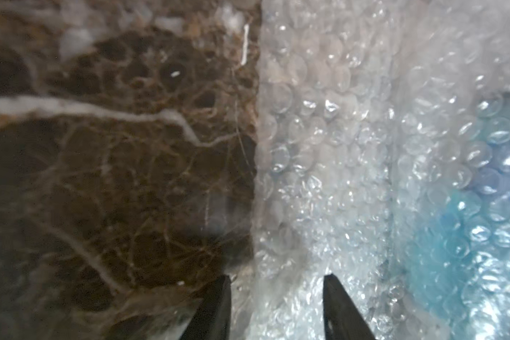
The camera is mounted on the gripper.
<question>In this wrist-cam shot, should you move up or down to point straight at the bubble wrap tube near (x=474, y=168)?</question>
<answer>Up</answer>
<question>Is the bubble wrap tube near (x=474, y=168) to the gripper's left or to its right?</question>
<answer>Right</answer>
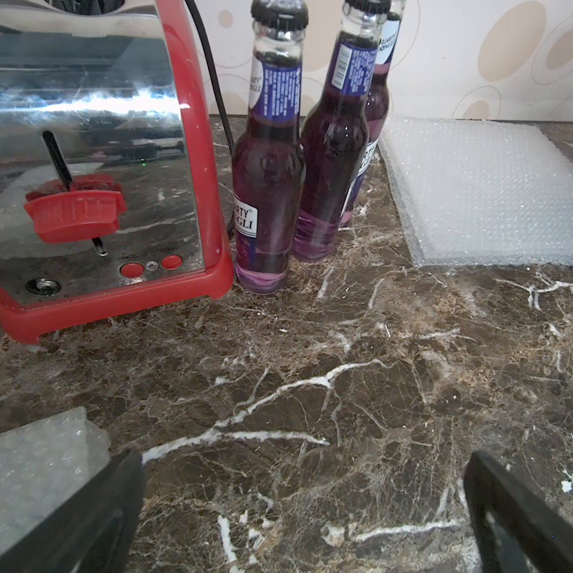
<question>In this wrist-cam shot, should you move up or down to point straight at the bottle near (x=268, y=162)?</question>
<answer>Up</answer>
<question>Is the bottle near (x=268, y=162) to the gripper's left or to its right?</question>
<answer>Left</answer>
